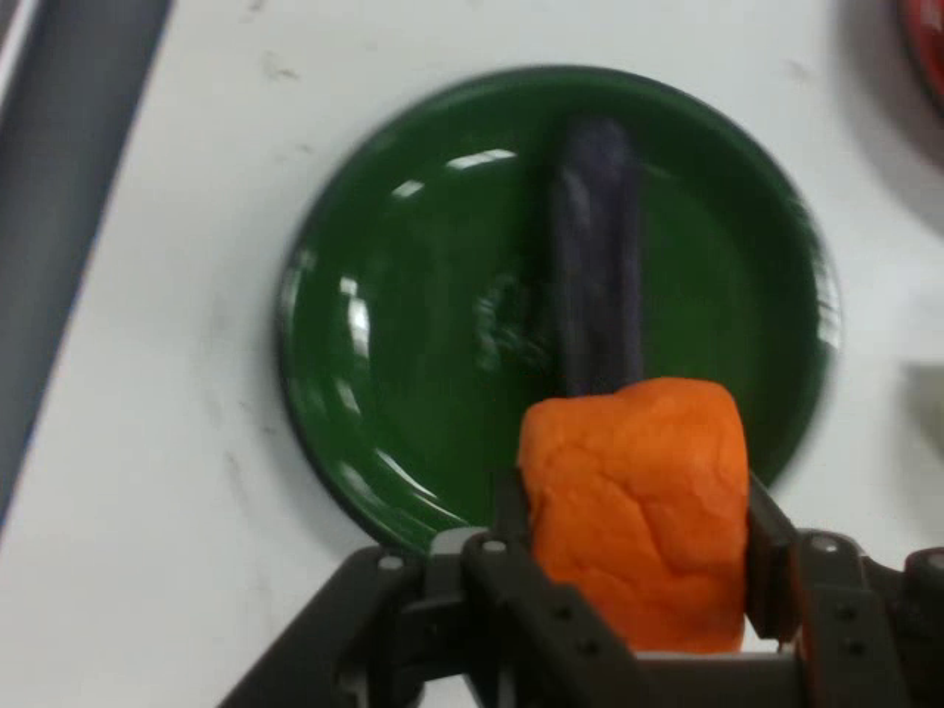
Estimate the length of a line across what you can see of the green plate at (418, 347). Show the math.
Actual span: about 22.4 cm
Opposite edges: (280, 346), (817, 241)
Span in pixels = sqrt((817 - 280)^2 + (346 - 241)^2) = 547 px
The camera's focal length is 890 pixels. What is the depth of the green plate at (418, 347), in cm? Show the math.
Depth = focal length * actual span / span in pixels = 890 * 22.4 / 547 = 36.4 cm
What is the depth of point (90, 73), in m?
0.488
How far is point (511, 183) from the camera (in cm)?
40.6
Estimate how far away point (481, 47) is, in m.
0.433
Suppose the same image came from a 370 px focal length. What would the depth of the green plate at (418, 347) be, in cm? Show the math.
Depth = focal length * actual span / span in pixels = 370 * 22.4 / 547 = 15.2 cm
